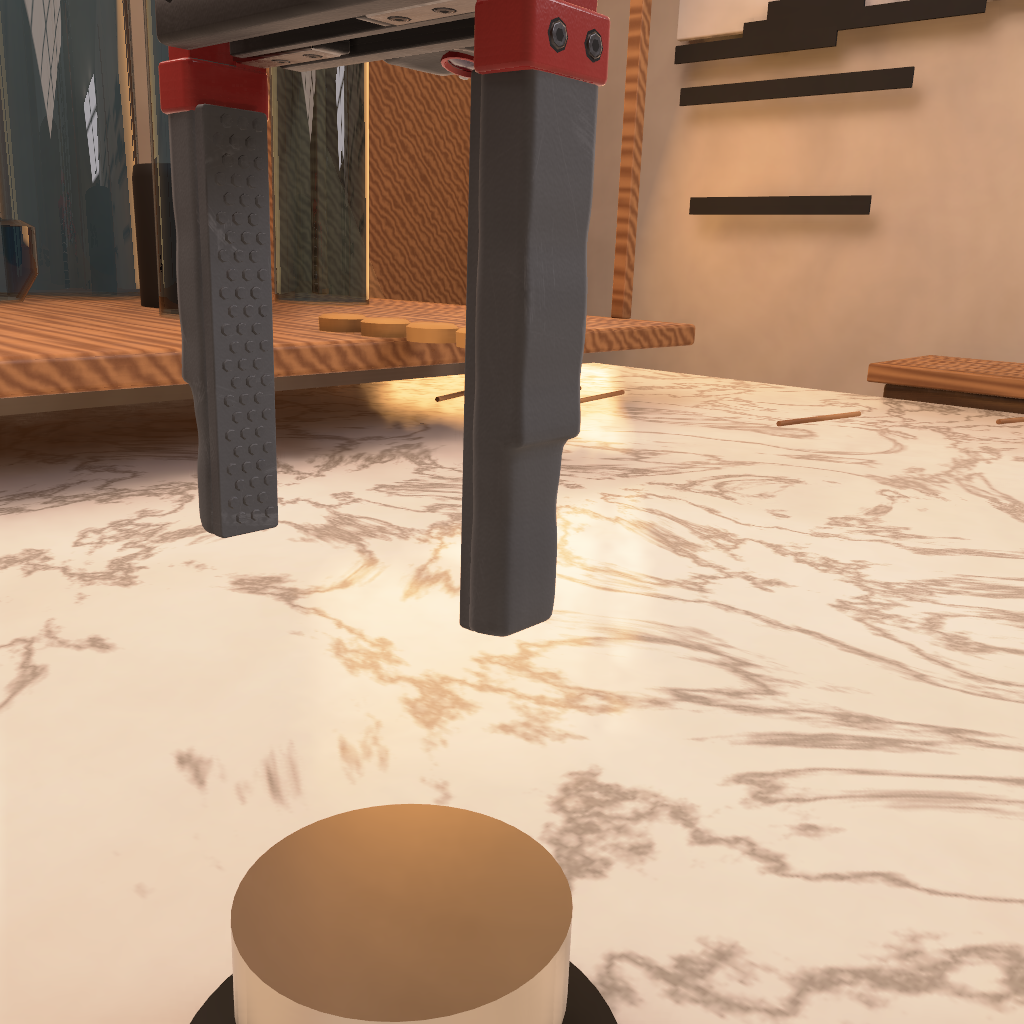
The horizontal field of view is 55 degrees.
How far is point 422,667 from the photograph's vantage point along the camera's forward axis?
2.067 ft

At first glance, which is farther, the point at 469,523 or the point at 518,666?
the point at 518,666

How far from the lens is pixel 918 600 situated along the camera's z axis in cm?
79.6

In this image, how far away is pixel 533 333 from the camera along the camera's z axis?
0.545 feet

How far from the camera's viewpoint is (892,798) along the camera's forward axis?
19.47 inches

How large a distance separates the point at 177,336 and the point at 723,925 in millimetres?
1017

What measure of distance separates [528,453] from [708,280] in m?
2.857

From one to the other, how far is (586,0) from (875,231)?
2646 millimetres

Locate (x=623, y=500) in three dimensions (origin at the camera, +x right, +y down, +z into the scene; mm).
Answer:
(125, -13, 1093)

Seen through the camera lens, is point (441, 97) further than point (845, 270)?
Yes

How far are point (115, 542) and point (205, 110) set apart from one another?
72.2 cm

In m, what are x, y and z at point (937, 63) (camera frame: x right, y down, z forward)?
(1.042, -1.098, 2.385)

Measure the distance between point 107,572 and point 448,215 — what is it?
94.31 inches

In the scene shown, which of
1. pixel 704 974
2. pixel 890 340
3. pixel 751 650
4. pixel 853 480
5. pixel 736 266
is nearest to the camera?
pixel 704 974

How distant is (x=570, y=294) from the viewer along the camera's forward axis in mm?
172

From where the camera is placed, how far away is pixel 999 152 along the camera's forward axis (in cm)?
232.9

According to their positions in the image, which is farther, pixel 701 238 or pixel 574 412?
pixel 701 238

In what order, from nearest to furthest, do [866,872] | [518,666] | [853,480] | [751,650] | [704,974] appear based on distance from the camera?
[704,974] < [866,872] < [518,666] < [751,650] < [853,480]

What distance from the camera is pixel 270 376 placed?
0.241m

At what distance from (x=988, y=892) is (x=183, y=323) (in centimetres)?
40.1

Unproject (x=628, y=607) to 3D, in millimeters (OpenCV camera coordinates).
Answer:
(90, 74, 754)

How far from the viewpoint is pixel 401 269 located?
288.1cm

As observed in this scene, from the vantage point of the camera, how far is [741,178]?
2769 mm
